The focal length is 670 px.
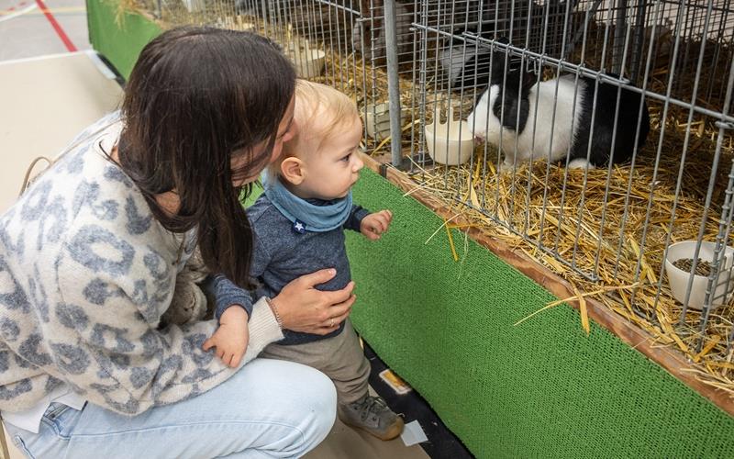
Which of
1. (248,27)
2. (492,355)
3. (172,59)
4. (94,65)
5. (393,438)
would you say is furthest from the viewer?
(94,65)

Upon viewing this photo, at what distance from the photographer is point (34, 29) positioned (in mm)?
5602

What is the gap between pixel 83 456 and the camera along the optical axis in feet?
3.20

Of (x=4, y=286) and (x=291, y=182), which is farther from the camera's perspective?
(x=291, y=182)

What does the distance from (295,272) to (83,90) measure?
325cm

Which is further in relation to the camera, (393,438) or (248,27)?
(248,27)

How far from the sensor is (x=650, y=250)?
1.18 m

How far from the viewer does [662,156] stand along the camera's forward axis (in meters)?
1.61

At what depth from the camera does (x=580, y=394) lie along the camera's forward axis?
1.10 metres

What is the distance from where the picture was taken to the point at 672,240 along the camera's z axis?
1.21 meters

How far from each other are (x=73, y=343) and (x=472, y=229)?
716 mm

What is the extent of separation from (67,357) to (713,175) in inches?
33.5

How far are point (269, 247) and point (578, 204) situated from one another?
2.12 ft

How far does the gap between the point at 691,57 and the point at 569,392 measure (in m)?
1.43

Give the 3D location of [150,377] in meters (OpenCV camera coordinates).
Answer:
(-0.31, 0.21, 0.95)

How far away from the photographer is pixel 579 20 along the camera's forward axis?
90.0 inches

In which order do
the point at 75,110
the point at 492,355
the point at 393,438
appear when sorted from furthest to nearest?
1. the point at 75,110
2. the point at 393,438
3. the point at 492,355

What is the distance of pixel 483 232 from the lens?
4.09 feet

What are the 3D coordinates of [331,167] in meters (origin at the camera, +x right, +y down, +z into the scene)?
(-0.06, -0.10, 1.12)

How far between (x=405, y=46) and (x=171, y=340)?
61.8 inches

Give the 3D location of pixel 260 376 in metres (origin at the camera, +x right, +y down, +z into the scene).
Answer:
(-0.17, 0.23, 1.06)

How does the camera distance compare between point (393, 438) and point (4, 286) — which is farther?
point (393, 438)

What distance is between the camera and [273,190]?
1.15m
